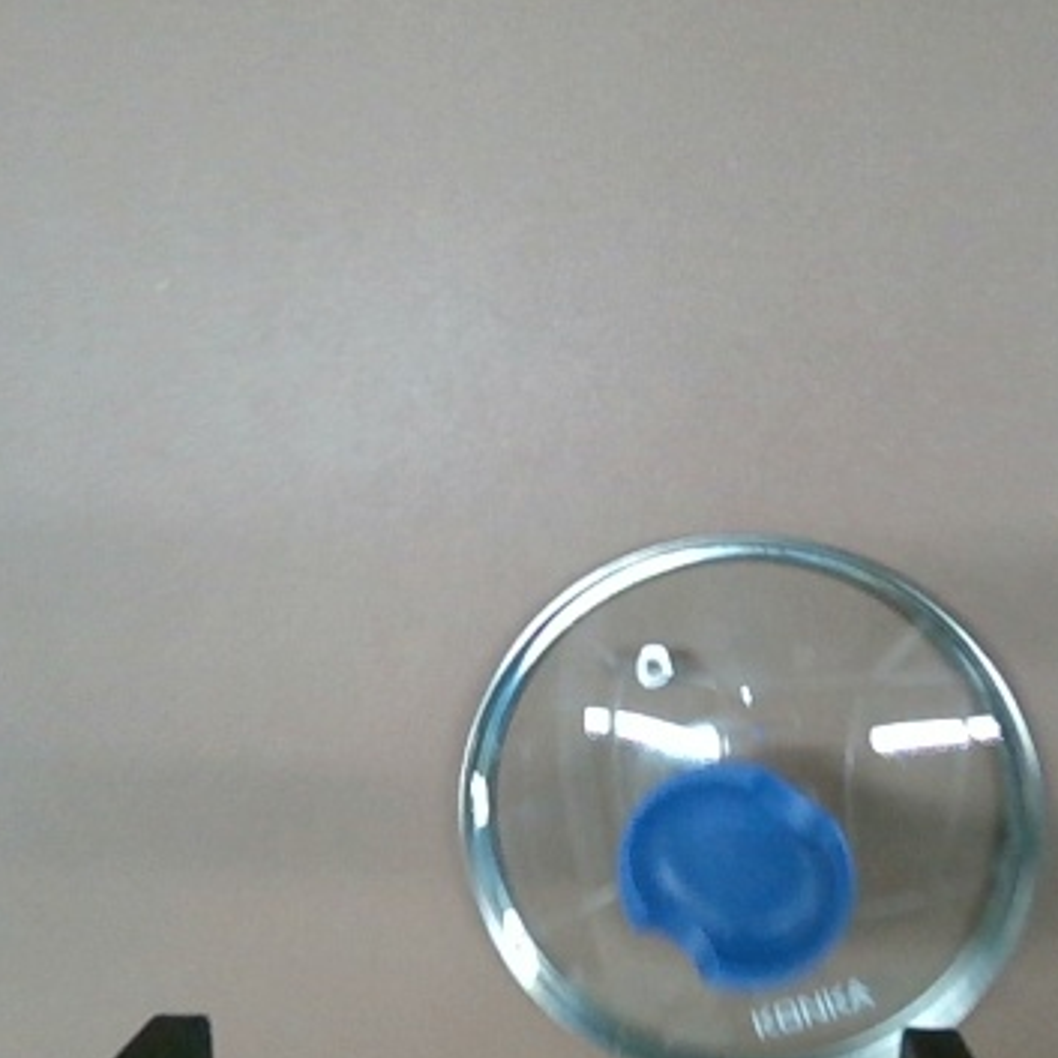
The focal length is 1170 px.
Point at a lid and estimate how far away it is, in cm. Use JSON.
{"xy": [753, 807], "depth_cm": 30.3}
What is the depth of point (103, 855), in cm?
38.5
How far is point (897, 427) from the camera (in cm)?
33.2
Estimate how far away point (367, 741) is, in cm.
36.7
